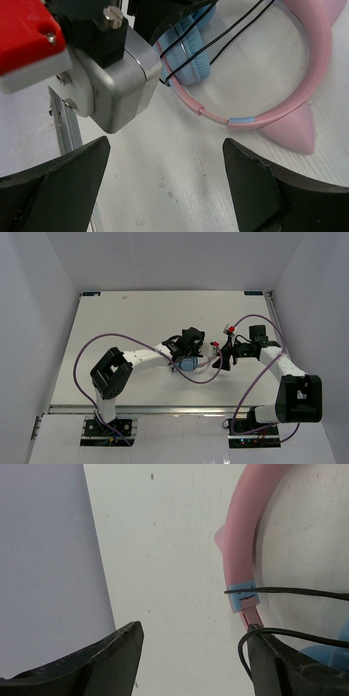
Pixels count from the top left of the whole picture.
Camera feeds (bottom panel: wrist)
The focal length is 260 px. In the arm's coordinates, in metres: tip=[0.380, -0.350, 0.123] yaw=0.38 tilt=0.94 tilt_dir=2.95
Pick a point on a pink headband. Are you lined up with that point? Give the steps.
Pink headband: pixel (238, 538)
Where the gripper would land if lowered straight down: (290, 586)
Gap right in the picture ≈ -0.037 m
Gap up in the picture ≈ 0.036 m
Picture right, in the arm's axes = (cos(yaw), sin(yaw)) = (cos(0.38), sin(0.38)) = (0.929, 0.371)
Picture up, in the arm's axes = (-sin(yaw), cos(yaw)) = (-0.371, 0.929)
Move = gap right × picture right + gap up × picture up = -0.037 × (0.929, 0.371) + 0.036 × (-0.371, 0.929) = (-0.048, 0.020) m
Target = tip + move = (0.380, -0.350) + (-0.048, 0.020) = (0.332, -0.330) m
Length of the move = √((-0.048)² + 0.020²) = 0.052 m
Lined up (within 0.02 m)? 0.052 ≥ 0.02, so no
